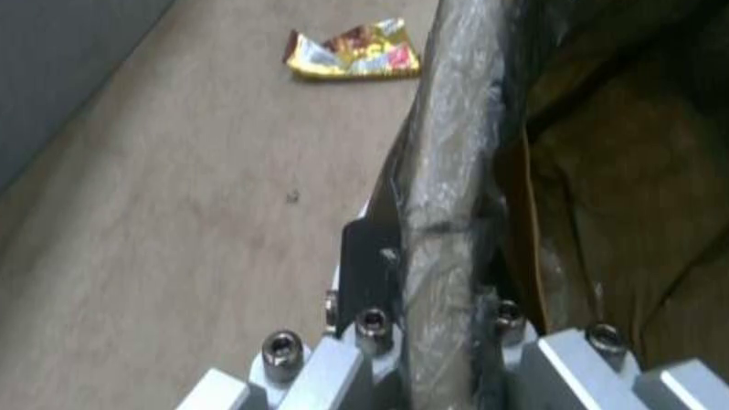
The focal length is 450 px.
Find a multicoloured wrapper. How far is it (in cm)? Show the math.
Pixel: (353, 54)
Opposite edges: (285, 59), (413, 46)
Size in pixels = √((413 − 285)² + (59 − 46)²) = 129 px
True size ≈ 18.9 cm
Distance from the camera = focal length × true size ÷ size in pixels = 450 × 18.9 ÷ 129 = 65.9 cm
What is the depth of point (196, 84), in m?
0.705
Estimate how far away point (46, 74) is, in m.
0.637
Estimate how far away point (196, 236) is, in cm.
56.6
